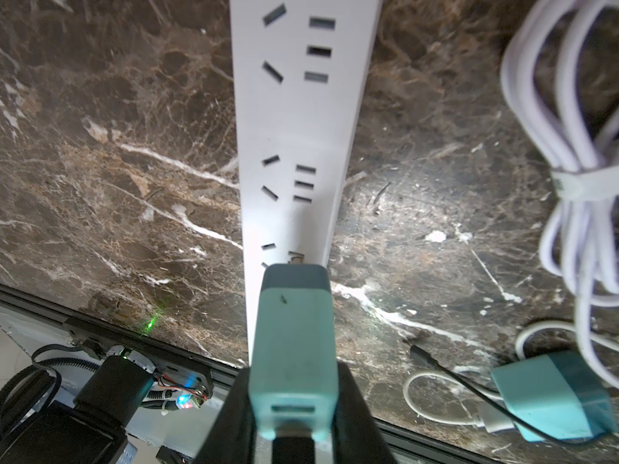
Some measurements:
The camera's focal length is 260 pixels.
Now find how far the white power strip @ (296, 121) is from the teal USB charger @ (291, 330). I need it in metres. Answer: Approximately 0.065 metres.
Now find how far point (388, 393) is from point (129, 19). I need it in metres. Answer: Approximately 0.300 metres.
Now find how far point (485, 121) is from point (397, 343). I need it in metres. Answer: Approximately 0.147 metres.
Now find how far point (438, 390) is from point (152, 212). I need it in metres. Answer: Approximately 0.257 metres.
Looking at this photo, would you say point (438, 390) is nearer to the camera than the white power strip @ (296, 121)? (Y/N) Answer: N
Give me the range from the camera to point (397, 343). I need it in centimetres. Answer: I'd say 19.6 centimetres.
